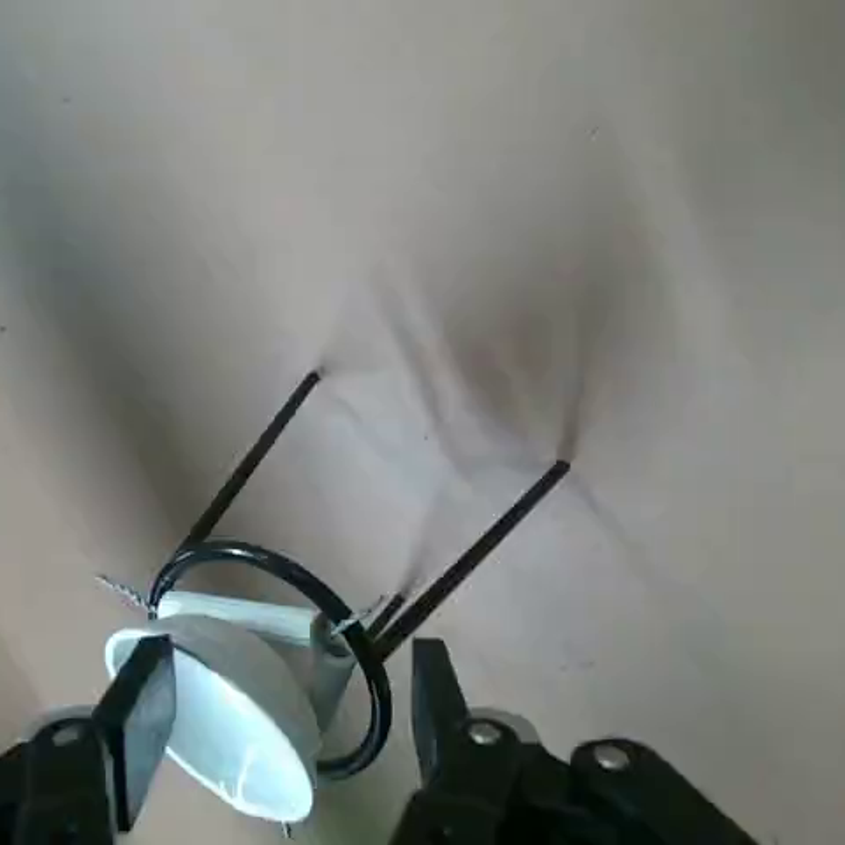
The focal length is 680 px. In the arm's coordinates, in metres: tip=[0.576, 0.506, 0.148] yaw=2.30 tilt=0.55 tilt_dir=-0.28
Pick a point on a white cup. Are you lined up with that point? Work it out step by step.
White cup: pixel (229, 719)
Where the gripper would land: (478, 435)
Error right in the image ~ -0.014 m
Error up in the image ~ -0.016 m
Image right, in the arm's axes = (cos(yaw), sin(yaw)) = (cos(2.30), sin(2.30)) = (-0.666, 0.746)
Image up, in the arm's axes = (-sin(yaw), cos(yaw)) = (-0.746, -0.666)
Move = error right * image right + error up * image up = -0.014 * (-0.666, 0.746) + (-0.016) * (-0.746, -0.666) = (0.021, 0.000) m
Goal = tip + move = (0.576, 0.506) + (0.021, 0.000) = (0.597, 0.506) m
Length of the move = sqrt(0.021**2 + 0.000**2) = 0.021 m
Lined up (within 0.02 m)? 0.021 >= 0.02, so no
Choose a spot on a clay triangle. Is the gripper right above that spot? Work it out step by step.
Clay triangle: pixel (233, 613)
Where the gripper would land: (478, 435)
Error right in the image ~ -0.031 m
Error up in the image ~ -0.010 m
Image right, in the arm's axes = (cos(yaw), sin(yaw)) = (cos(2.30), sin(2.30)) = (-0.666, 0.746)
Image up, in the arm's axes = (-sin(yaw), cos(yaw)) = (-0.746, -0.666)
Move = error right * image right + error up * image up = -0.031 * (-0.666, 0.746) + (-0.010) * (-0.746, -0.666) = (0.028, -0.016) m
Goal = tip + move = (0.576, 0.506) + (0.028, -0.016) = (0.604, 0.490) m
Length of the move = sqrt(0.028**2 + (-0.016)**2) = 0.032 m
Lined up (within 0.02 m)? 0.032 >= 0.02, so no
